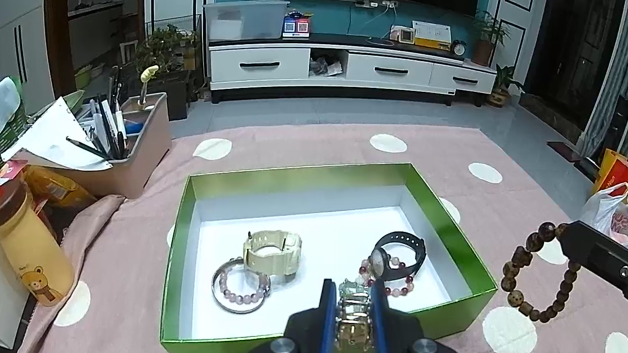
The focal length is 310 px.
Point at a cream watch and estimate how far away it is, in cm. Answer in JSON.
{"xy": [280, 263], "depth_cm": 29.1}
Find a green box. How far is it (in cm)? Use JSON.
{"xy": [336, 191], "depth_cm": 38.5}
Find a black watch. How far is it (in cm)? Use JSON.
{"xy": [381, 267], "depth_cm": 31.7}
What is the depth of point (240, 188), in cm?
34.4
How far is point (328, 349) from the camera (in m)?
0.083
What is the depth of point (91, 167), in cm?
29.8
